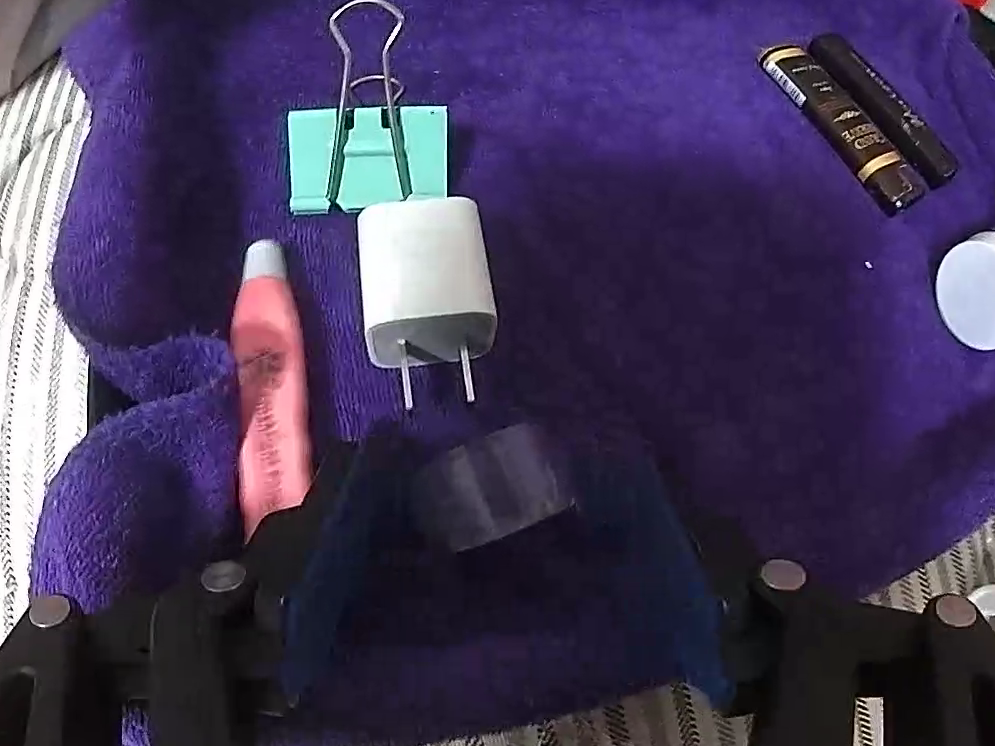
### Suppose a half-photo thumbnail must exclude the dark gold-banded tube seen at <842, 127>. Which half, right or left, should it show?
Left

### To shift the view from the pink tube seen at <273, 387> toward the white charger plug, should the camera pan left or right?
Right

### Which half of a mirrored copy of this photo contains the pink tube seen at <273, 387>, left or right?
Right

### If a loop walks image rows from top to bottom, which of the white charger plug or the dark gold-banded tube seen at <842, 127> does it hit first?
The dark gold-banded tube

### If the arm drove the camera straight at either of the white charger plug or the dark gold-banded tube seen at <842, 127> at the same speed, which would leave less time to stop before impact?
The white charger plug

